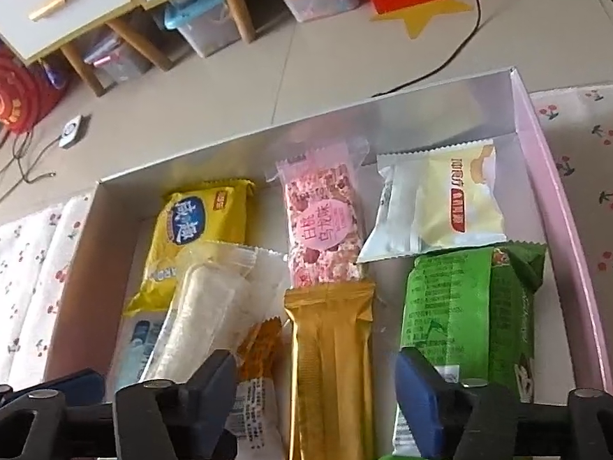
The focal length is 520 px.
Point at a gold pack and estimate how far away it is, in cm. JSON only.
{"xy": [329, 382], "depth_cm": 20.1}
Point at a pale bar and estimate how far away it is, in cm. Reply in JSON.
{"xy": [204, 306], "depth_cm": 22.9}
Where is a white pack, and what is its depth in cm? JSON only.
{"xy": [445, 204], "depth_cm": 22.4}
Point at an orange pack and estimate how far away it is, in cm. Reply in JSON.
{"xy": [260, 396], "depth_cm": 21.6}
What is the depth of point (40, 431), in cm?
7.1
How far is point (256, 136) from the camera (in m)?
0.272
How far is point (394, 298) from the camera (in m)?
0.217
